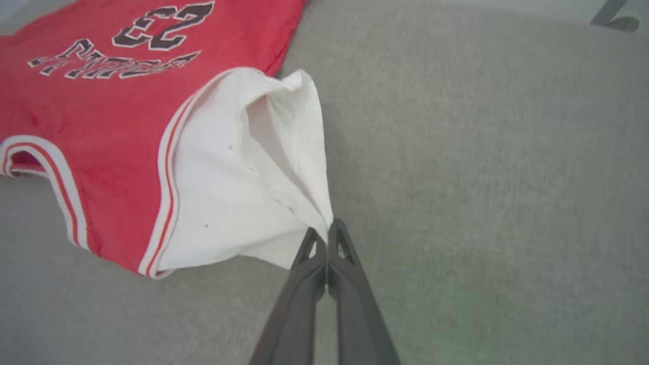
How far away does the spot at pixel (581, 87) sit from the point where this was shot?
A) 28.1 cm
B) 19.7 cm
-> B) 19.7 cm
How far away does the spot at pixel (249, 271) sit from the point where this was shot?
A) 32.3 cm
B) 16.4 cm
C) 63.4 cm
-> B) 16.4 cm
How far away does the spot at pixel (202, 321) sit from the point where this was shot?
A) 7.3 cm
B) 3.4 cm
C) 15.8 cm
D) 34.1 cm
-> C) 15.8 cm
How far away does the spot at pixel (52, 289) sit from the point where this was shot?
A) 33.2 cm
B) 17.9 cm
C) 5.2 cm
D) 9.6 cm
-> B) 17.9 cm
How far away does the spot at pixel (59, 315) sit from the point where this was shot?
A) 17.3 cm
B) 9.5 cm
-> A) 17.3 cm
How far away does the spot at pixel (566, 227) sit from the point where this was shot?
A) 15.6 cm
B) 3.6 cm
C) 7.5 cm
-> A) 15.6 cm
